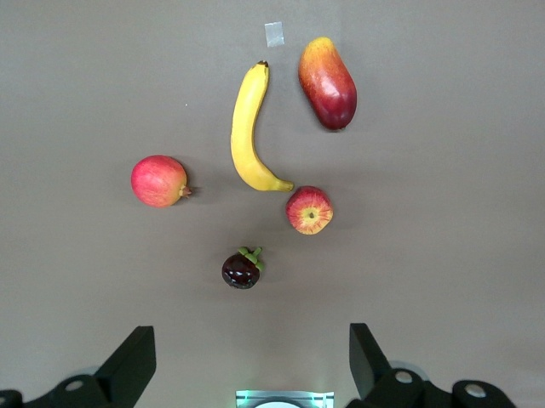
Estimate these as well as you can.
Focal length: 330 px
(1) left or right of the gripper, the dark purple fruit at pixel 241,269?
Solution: left
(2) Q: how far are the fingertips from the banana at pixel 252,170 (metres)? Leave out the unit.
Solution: 0.345
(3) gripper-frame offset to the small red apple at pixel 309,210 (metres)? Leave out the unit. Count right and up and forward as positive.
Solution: (0.059, 0.031, 0.314)
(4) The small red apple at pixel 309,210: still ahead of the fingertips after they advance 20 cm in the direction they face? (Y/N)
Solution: Y
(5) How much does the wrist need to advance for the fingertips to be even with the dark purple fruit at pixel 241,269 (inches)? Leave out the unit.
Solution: 13.8
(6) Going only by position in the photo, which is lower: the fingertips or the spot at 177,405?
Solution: the spot at 177,405
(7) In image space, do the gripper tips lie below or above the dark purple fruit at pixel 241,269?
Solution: below
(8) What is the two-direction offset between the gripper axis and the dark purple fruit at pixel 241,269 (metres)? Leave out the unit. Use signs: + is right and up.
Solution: (-0.043, -0.067)
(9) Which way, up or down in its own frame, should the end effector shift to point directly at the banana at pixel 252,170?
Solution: up
